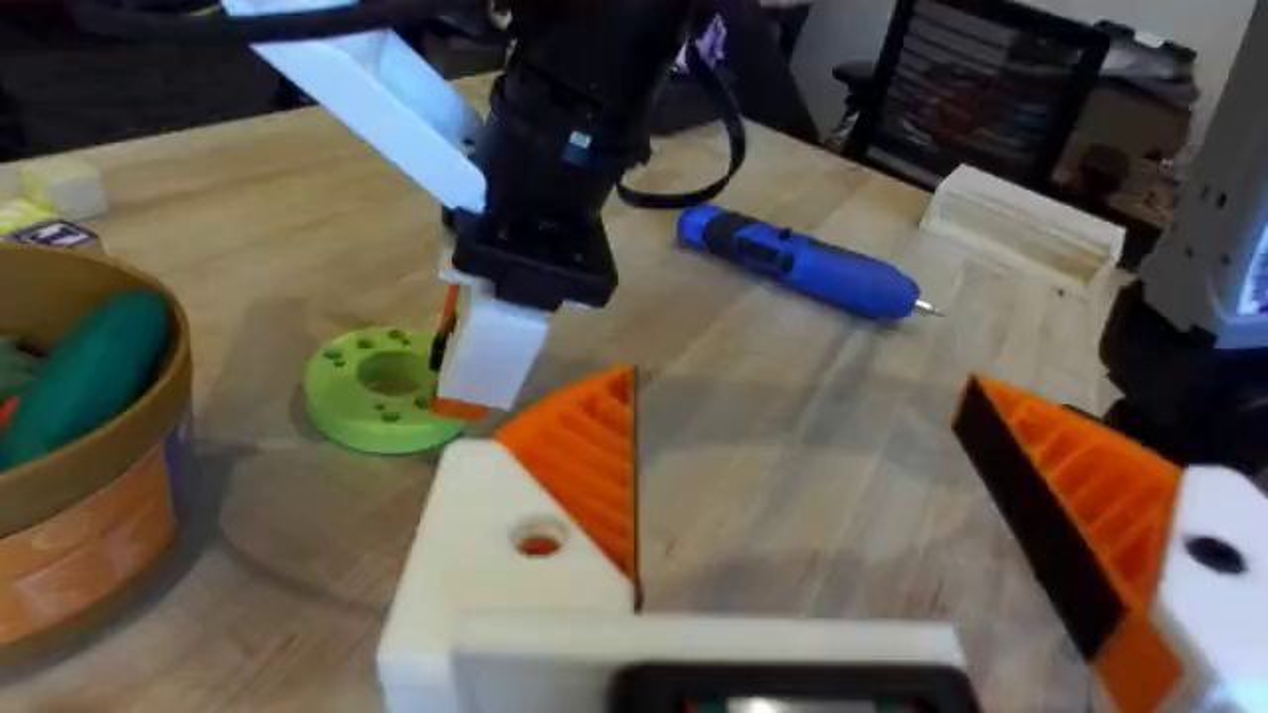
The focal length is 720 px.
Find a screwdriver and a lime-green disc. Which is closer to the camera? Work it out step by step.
Screwdriver: pixel (825, 270), depth: about 58.9 cm
Lime-green disc: pixel (367, 373), depth: about 40.2 cm
Compare the depths: 40.2 < 58.9
Closer: lime-green disc
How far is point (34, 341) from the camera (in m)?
0.303
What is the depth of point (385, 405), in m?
0.378
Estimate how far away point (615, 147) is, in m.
0.285
